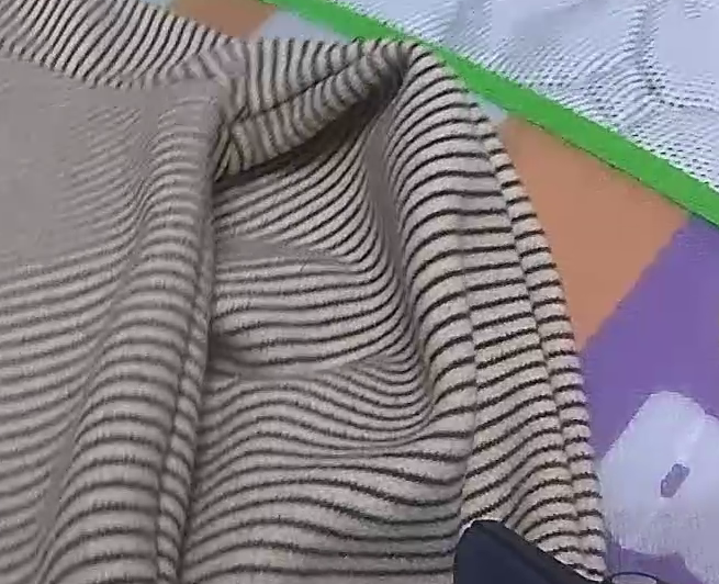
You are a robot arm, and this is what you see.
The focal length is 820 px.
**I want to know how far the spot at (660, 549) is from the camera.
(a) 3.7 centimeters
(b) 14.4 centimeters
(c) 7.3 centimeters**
b

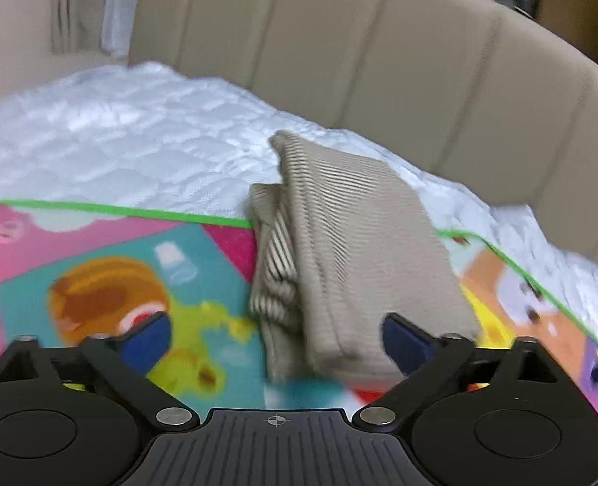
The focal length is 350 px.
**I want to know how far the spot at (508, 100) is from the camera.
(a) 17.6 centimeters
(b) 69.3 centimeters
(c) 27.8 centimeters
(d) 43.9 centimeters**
d

